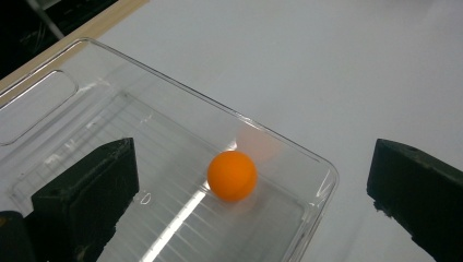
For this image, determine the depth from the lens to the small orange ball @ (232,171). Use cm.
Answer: Roughly 18.3 centimeters from the viewpoint.
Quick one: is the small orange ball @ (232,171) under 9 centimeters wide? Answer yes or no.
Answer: Yes
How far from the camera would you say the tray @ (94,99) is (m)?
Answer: The depth is 0.300 meters.
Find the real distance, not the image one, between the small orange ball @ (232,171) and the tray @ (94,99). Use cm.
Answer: Looks like 22.2 centimeters.
